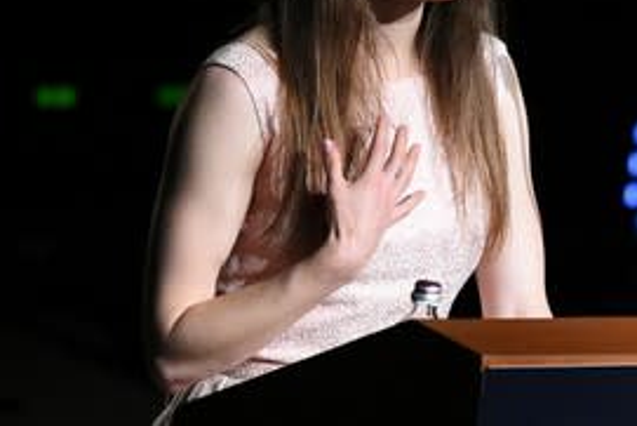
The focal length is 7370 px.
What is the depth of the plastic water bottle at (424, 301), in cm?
761.1
